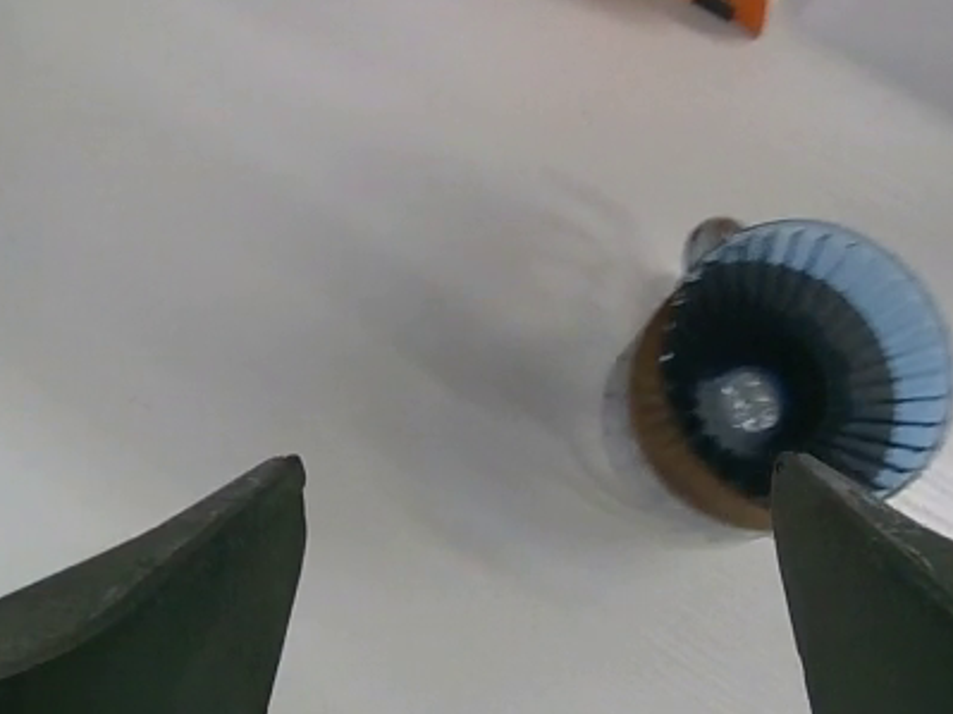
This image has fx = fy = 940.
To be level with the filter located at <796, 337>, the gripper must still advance 13.9 centimetres.
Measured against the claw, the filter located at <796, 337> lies right.
